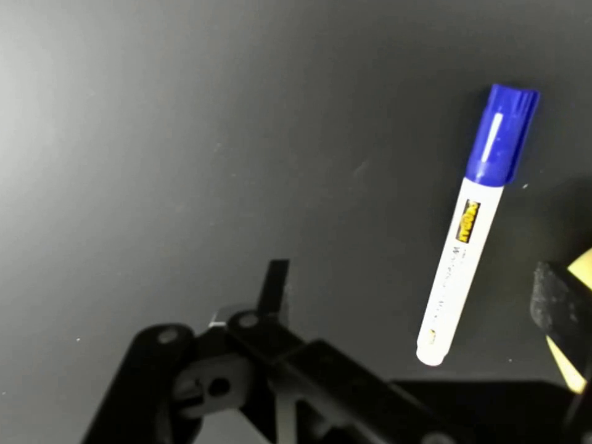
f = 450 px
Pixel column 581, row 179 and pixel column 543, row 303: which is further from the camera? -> pixel column 581, row 179
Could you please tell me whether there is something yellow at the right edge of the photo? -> Yes, there is.
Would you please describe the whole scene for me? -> A white marker with a blue cap lies at a slant on a plain dark surface. Black mechanical parts of a gripper reach in from the bottom, and a black and yellow object is partly visible at the right edge. The surface looks brighter towards the upper left, where light reflects off it.
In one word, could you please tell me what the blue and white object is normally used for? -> Writing
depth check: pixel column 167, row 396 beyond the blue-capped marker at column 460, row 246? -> no
